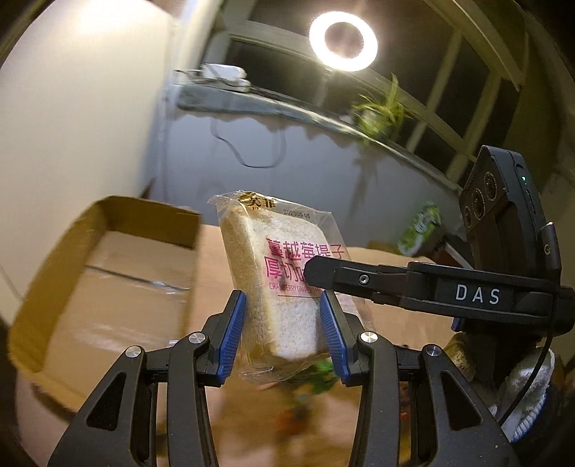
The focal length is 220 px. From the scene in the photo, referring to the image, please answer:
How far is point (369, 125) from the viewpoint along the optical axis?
62.2 cm

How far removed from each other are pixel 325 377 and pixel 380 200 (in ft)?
2.72

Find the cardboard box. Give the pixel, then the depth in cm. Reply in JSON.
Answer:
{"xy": [104, 287], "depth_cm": 20.0}

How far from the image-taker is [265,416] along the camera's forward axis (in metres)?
0.17

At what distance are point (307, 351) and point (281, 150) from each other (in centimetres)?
68.3

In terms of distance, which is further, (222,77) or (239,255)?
(222,77)

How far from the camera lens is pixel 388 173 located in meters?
0.80

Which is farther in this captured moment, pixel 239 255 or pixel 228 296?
pixel 228 296

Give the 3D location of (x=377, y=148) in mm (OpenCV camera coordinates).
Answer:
(351, -337, 723)

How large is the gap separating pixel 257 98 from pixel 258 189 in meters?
0.32

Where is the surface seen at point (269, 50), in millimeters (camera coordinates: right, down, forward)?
(-82, -1155, 989)

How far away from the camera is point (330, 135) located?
2.212 ft

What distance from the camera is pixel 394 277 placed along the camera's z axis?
9.2 centimetres

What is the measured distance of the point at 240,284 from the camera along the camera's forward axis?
0.384ft

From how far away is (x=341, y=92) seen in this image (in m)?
1.21

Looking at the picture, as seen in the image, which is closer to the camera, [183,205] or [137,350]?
[137,350]

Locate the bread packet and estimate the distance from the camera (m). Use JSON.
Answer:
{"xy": [288, 283], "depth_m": 0.118}

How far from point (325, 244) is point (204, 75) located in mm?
680

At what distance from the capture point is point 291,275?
122mm
